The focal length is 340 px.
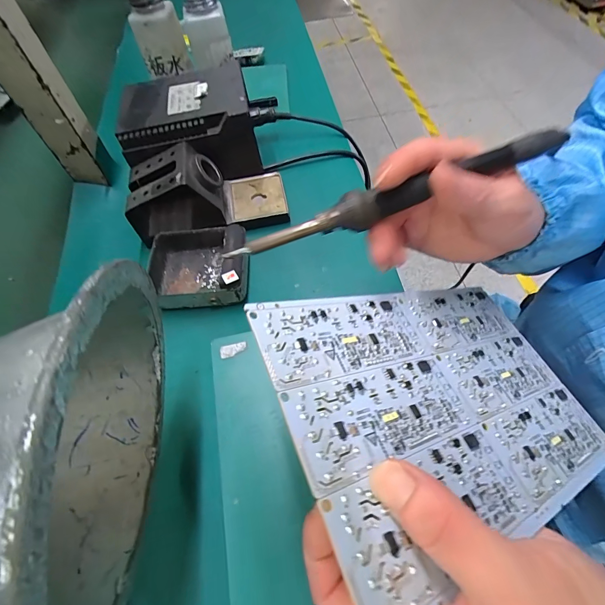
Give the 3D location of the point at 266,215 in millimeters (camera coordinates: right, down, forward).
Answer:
(-39, -94, 368)

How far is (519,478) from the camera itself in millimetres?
168

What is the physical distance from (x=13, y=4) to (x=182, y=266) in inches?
10.20

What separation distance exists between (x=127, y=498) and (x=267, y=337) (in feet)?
0.50

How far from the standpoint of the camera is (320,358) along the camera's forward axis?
16.4 centimetres

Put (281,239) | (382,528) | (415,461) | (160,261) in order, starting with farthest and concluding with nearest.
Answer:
1. (160,261)
2. (281,239)
3. (415,461)
4. (382,528)

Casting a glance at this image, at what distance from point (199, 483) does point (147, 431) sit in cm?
5.8

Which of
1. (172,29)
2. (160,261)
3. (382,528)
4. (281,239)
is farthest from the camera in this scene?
(172,29)

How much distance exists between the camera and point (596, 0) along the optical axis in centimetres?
187.8

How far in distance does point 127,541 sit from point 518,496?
0.21 meters

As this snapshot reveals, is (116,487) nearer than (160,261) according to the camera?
Yes

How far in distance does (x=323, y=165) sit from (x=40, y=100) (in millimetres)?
303

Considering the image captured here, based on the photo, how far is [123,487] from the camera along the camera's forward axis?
21.6cm

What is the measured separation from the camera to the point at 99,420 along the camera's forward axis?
22.3cm

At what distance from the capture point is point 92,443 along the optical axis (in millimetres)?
217

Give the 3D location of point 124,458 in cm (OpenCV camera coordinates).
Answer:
(-11.8, 10.3, 22.5)

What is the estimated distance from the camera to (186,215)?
1.298 ft

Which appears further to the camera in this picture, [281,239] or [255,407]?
[255,407]

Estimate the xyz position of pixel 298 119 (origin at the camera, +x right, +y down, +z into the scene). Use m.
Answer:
(-0.005, -0.238, 0.443)

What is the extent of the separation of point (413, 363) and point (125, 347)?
0.588ft

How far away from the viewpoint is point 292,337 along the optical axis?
0.17m

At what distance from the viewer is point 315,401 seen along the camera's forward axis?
14.8 cm

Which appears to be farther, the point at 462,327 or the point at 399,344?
the point at 462,327
